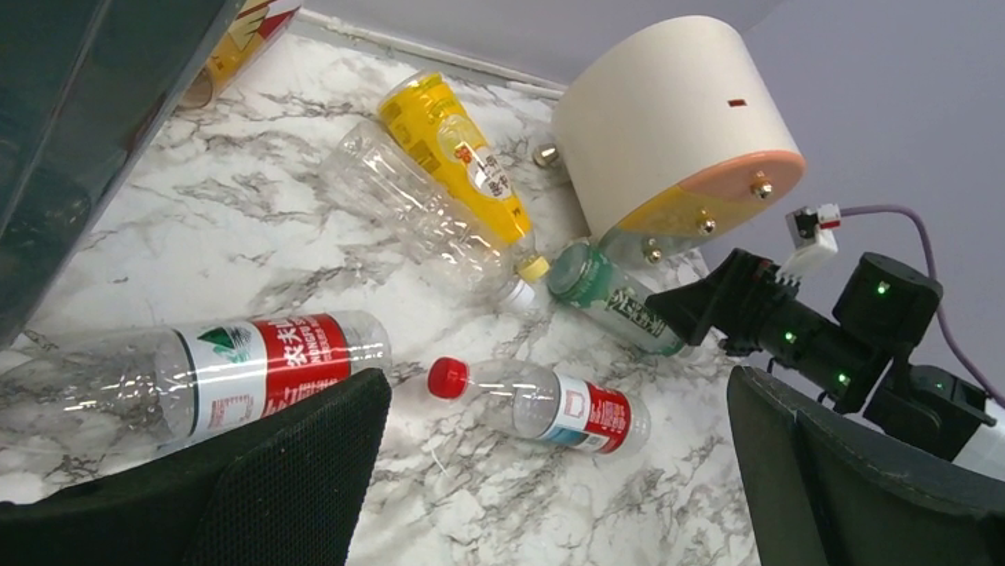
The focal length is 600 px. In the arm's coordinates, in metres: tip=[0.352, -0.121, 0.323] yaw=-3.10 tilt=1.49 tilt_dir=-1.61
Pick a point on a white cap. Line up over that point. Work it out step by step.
White cap: at (516, 300)
Where the gripper would land: (196, 558)
Offset right in the picture ≈ 0.185 m
Offset up in the picture ≈ 0.240 m
Picture right, in the arm's axes = (cos(yaw), sin(yaw)) = (cos(-3.10), sin(-3.10)) = (-0.999, -0.042)
Picture up, in the arm's axes = (-sin(yaw), cos(yaw)) = (0.042, -0.999)
Move = offset right · picture right + offset up · picture up = 0.185 · (-0.999, -0.042) + 0.240 · (0.042, -0.999) = (-0.175, -0.248) m
Target = tip + move = (0.352, -0.121) + (-0.175, -0.248) = (0.177, -0.369) m
Distance to move = √((-0.175)² + (-0.248)²) = 0.304 m
Lined up before the move (within 0.02 m)? 0.304 ≥ 0.02, so no
